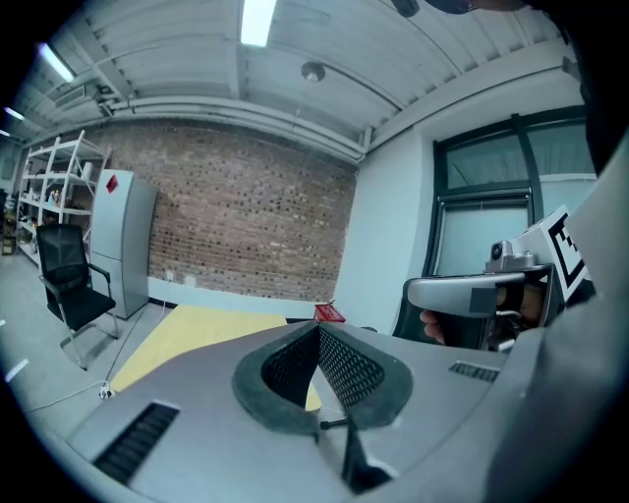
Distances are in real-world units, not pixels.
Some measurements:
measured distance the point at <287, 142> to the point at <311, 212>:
3.4 feet.
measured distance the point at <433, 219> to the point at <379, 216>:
1.9 feet.
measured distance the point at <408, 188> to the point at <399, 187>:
0.4 feet.
